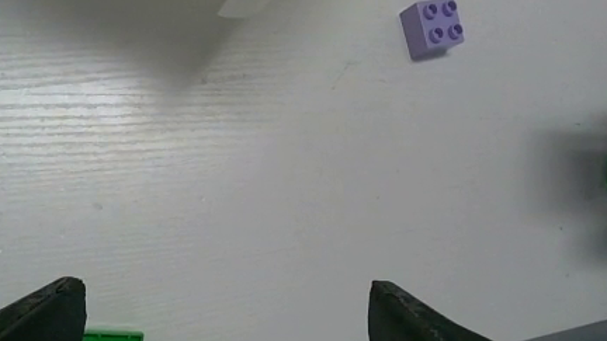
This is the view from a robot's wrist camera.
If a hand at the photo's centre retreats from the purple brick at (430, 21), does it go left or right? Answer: left
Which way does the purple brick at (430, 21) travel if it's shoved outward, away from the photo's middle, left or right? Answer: right
